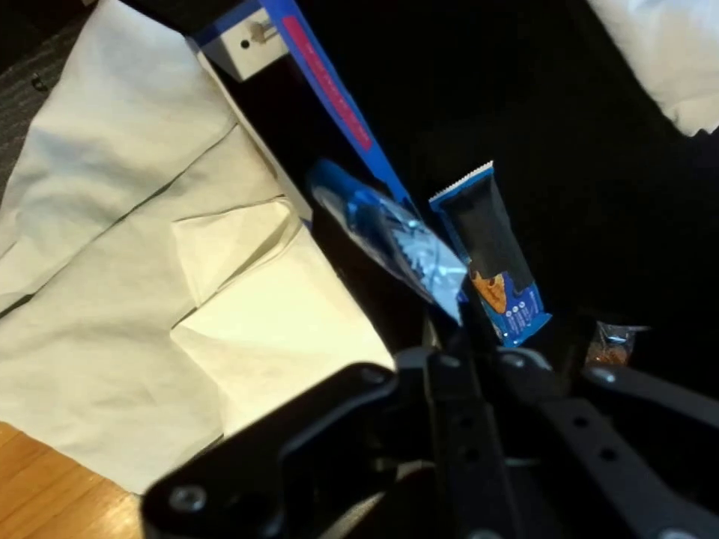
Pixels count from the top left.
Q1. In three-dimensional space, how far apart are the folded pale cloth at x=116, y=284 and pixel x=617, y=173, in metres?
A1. 0.355

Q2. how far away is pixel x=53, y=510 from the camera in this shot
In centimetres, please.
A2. 120.5

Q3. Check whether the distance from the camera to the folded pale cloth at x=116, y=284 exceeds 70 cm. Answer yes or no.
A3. No.

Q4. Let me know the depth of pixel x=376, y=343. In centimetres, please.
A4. 36.3

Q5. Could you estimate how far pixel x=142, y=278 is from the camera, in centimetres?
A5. 32.9

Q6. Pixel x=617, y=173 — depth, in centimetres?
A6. 40.9

